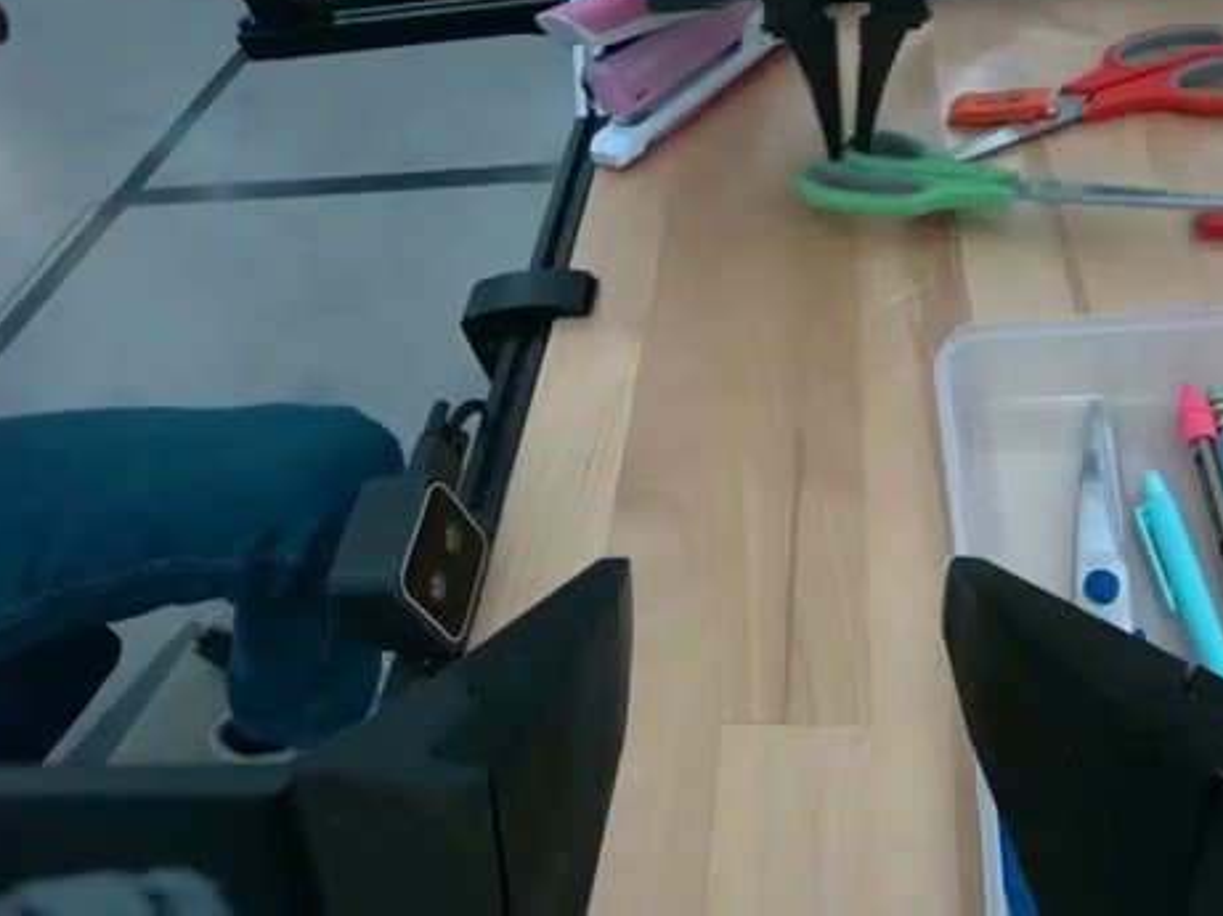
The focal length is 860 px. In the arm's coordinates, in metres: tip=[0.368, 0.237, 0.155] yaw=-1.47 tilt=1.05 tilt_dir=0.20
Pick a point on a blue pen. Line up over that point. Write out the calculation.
Blue pen: at (1173, 566)
Spot straight below the gripper: (845, 885)
Error right in the picture ≈ 0.112 m
Error up in the picture ≈ 0.087 m
Picture right, in the arm's axes = (cos(yaw), sin(yaw)) = (cos(-1.47), sin(-1.47)) = (0.101, -0.995)
Picture up, in the arm's axes = (-sin(yaw), cos(yaw)) = (0.995, 0.101)
Move = error right × picture right + error up × picture up = 0.112 × (0.101, -0.995) + 0.087 × (0.995, 0.101) = (0.098, -0.103) m
Goal = tip + move = (0.368, 0.237) + (0.098, -0.103) = (0.466, 0.134) m
Distance to move = √(0.098² + (-0.103)²) = 0.142 m
Already lined up (within 0.02 m)? 0.142 ≥ 0.02, so no
